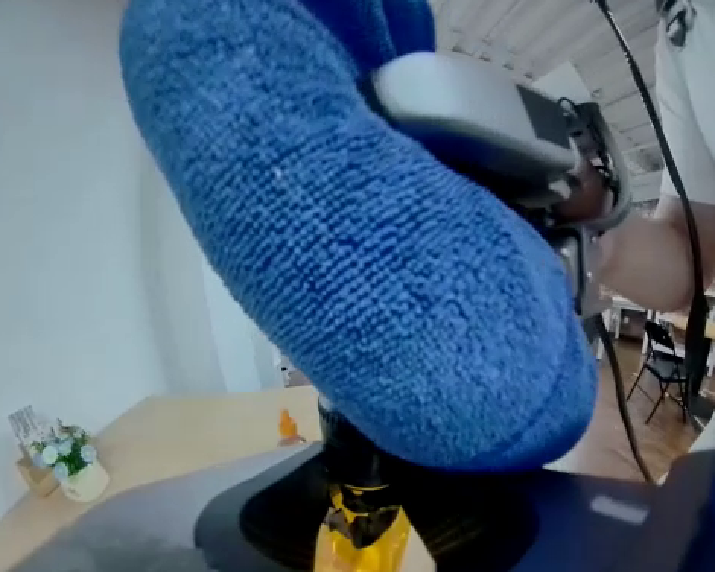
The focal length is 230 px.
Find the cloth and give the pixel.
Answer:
(350, 235)

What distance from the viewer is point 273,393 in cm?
71.5

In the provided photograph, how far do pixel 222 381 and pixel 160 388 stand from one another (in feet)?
1.037

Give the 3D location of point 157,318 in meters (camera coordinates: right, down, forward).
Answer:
(-0.959, 0.123, 0.889)

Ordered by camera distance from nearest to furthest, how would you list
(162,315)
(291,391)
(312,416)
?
1. (312,416)
2. (291,391)
3. (162,315)

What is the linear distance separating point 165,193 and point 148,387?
0.959m

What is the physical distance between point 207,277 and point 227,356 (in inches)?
17.33

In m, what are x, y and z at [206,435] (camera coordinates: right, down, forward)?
(-0.406, 0.384, 0.460)

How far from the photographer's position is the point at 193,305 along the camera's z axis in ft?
3.316

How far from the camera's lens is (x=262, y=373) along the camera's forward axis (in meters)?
1.767

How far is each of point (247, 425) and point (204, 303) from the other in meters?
0.743

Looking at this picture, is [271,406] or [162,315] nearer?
[271,406]

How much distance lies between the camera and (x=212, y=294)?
1.069 meters

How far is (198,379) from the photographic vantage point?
1.007 meters

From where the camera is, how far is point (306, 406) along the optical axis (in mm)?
624

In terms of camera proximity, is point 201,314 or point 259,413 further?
point 201,314

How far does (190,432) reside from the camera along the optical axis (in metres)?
0.468

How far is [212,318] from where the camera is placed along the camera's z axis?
3.398 feet
